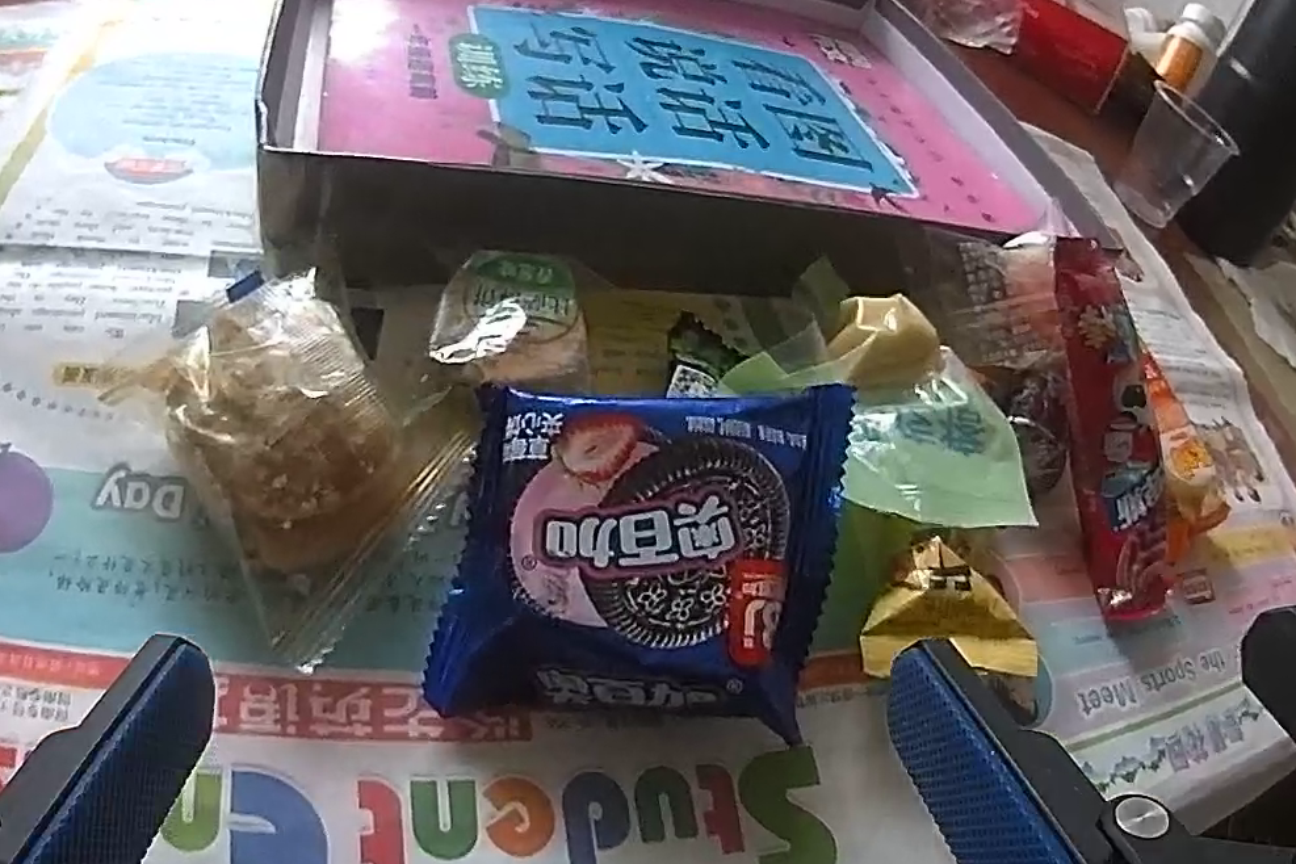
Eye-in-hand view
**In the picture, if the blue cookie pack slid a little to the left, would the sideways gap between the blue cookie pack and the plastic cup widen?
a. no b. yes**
b. yes

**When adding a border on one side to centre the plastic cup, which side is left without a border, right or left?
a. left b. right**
a. left

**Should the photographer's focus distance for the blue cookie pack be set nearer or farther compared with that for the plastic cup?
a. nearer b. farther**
a. nearer

